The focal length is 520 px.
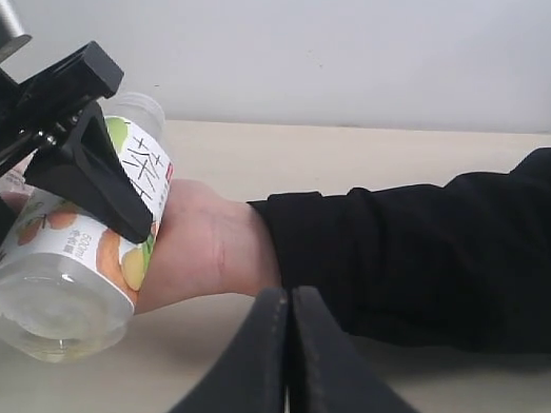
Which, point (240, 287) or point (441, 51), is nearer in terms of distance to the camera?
point (240, 287)

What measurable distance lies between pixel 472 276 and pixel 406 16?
40.3cm

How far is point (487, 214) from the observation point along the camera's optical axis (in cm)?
30.2

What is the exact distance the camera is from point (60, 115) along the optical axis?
0.224 meters

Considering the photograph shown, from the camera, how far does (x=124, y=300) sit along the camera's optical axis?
22.7cm

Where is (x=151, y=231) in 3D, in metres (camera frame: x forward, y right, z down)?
(0.253, -0.060, 0.012)

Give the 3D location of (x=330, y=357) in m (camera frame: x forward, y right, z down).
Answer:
(0.087, 0.009, 0.025)

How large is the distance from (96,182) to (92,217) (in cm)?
1.7

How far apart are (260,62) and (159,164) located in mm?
384

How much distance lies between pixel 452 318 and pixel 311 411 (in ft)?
0.831

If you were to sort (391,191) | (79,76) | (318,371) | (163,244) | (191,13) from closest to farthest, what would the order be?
(318,371)
(79,76)
(163,244)
(391,191)
(191,13)

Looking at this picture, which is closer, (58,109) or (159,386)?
(58,109)

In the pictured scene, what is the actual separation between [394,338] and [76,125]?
21.2 centimetres

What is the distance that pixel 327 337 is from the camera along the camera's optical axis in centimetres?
9.3

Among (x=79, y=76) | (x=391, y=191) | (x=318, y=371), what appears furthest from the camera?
(x=391, y=191)

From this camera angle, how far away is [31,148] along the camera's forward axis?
0.740 ft

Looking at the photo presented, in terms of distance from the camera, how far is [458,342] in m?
0.314

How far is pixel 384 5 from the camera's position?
586 mm

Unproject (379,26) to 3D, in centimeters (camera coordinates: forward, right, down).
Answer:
(60.1, 12.3, -21.2)

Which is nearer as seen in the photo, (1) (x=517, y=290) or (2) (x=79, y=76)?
(2) (x=79, y=76)

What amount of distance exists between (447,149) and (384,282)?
15.21 inches

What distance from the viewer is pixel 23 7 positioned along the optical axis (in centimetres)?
57.3

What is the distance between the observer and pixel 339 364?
8.5 centimetres
